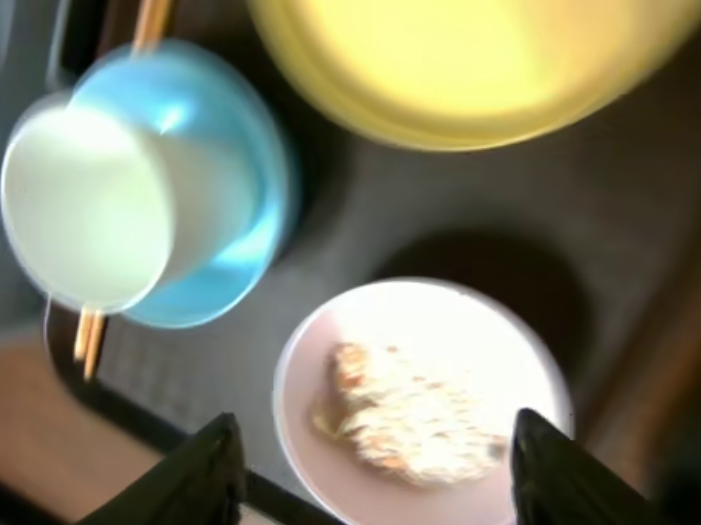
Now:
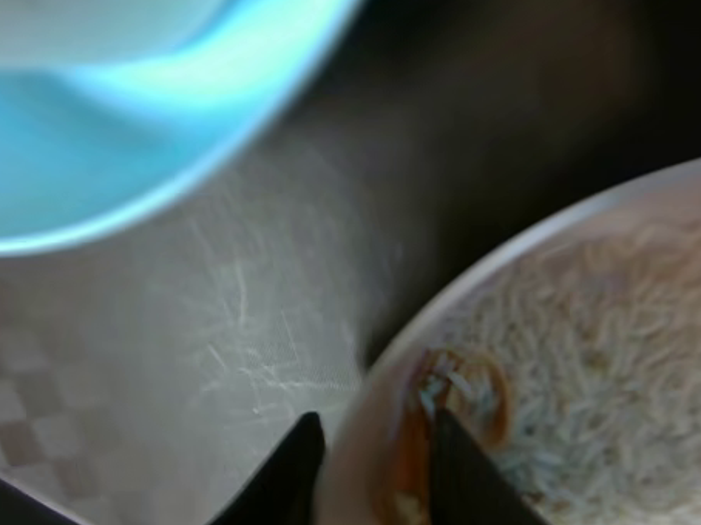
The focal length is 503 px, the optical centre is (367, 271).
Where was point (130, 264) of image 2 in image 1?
[222, 327]
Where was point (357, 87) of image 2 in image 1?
[301, 252]
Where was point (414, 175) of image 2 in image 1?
[326, 284]
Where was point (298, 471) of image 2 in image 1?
on the gripper
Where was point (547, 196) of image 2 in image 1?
hidden
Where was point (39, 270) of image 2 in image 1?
[187, 332]
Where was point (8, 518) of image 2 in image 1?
[177, 444]
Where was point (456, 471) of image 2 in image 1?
on the gripper
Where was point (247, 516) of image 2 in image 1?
on the gripper
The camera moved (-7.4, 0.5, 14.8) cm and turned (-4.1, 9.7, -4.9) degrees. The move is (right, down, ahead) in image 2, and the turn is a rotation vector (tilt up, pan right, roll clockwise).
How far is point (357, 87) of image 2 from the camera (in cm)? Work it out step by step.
Match in image 1: (301, 252)
Lens distortion: small
With the camera's turn undone = (301, 252) rotated by (4.1, -9.7, 4.9) degrees = (215, 205)
Shift in x = 215 - 357 = -142 px
Pixels from centre = 215 - 367 = -152 px
Depth = (focal length * move right - pixels from centre * move ahead) / shift = (503 * (-7.4) - (-152) * 14.8) / (-142) = (-3722.2 - (-2249.6)) / (-142) = -1472.6 / (-142) = 10.4 cm
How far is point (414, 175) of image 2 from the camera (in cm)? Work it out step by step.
Match in image 1: (326, 284)
Lens distortion: small
With the camera's turn undone = (326, 284) rotated by (4.1, -9.7, 4.9) degrees = (239, 240)
Shift in x = 239 - 414 = -175 px
Pixels from centre = 239 - 367 = -128 px
Depth = (focal length * move right - pixels from centre * move ahead) / shift = (503 * (-7.4) - (-128) * 14.8) / (-175) = (-3722.2 - (-1894.4)) / (-175) = -1827.8 / (-175) = 10.4 cm
